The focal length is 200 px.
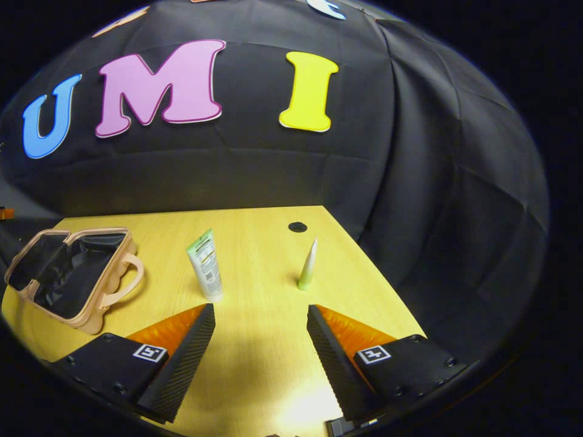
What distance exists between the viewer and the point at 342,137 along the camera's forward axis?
0.58 metres

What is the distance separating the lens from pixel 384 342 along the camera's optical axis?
81 mm

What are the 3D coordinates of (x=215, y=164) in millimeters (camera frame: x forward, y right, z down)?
(495, -207, -175)

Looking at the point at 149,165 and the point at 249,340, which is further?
the point at 149,165

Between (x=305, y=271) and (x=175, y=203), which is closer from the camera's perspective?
(x=305, y=271)

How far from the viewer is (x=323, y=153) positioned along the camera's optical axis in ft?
1.94

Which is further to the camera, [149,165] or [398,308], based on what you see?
[149,165]

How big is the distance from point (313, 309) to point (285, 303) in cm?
21.3

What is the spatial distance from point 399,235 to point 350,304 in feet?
1.74

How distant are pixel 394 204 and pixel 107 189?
41.22 inches

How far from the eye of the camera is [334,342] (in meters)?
0.09

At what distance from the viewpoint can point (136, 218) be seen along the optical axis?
493mm

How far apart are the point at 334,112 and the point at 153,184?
610 millimetres

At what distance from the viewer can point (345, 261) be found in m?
0.45

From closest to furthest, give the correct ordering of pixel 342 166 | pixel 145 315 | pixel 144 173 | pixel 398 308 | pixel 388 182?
pixel 145 315
pixel 398 308
pixel 144 173
pixel 342 166
pixel 388 182

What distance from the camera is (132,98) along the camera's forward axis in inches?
10.63

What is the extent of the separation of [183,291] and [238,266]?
13.7 centimetres

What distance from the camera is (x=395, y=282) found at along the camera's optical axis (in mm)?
776

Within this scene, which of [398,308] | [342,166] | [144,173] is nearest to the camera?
[398,308]

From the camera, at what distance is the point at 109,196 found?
415 millimetres

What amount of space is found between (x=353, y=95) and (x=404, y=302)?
3.237 ft

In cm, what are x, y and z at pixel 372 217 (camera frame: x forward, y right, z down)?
(82.4, 36.7, -0.7)

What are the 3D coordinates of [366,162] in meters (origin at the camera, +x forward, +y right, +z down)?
(0.669, 0.288, -0.233)
